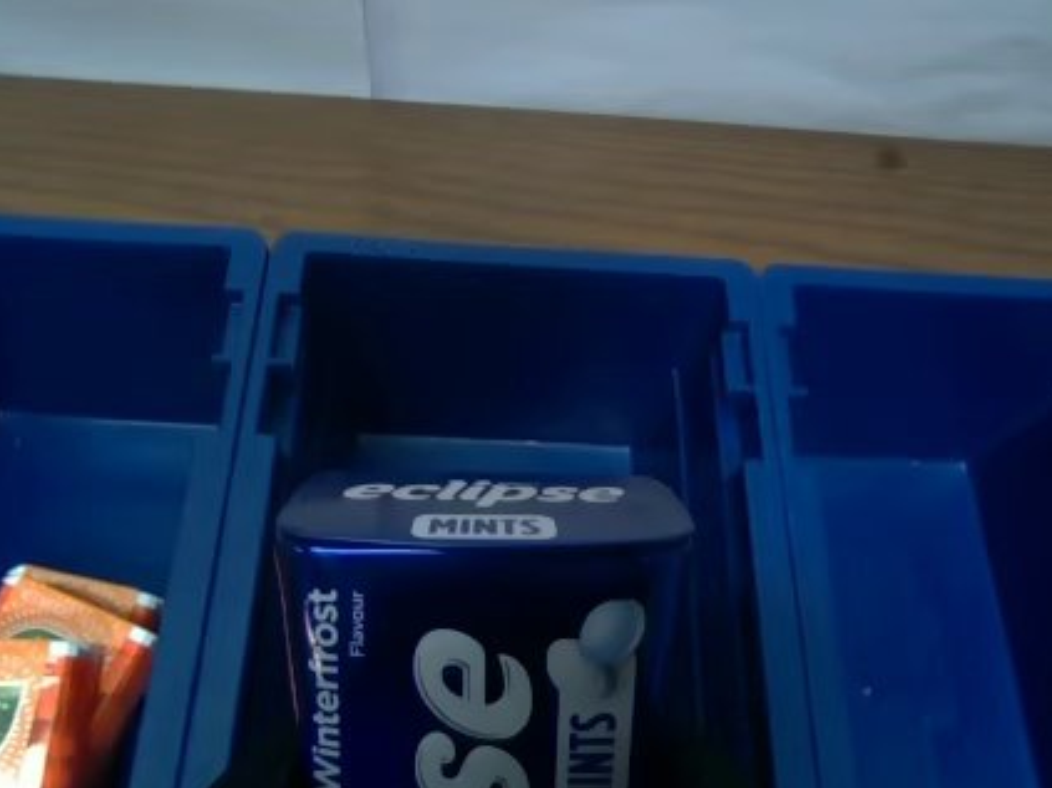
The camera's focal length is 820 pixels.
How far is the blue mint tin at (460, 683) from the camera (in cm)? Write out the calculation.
True size ≈ 3.1 cm
Edge pixels: (294, 683), (647, 683)
Size in pixels = 647 − 294 = 353 px
Depth = focal length × true size ÷ size in pixels = 820 × 3.1 ÷ 353 = 7.2 cm
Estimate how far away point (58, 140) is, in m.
0.277
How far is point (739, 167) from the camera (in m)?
0.296
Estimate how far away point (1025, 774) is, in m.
0.209
